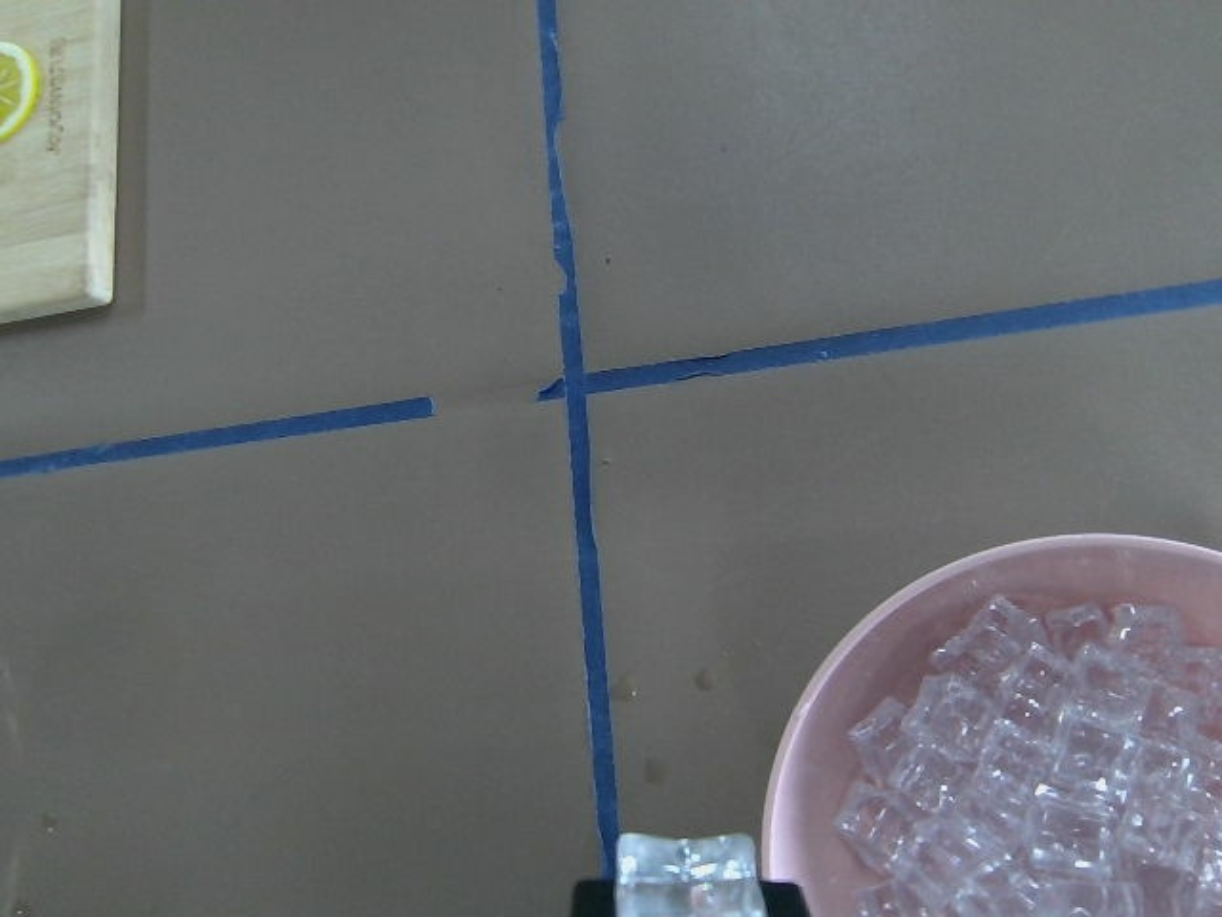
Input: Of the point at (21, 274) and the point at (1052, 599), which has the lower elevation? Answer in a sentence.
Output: It's the point at (21, 274).
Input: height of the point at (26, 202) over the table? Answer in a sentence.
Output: Its height is 0.016 metres.
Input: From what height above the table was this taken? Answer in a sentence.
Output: It's 0.390 metres up.
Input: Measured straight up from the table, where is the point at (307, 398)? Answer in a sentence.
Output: Its height is 0.000 metres.
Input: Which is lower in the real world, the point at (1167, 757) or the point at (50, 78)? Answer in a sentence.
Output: It's the point at (50, 78).
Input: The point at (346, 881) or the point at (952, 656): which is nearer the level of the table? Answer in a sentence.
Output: The point at (346, 881) is lower.
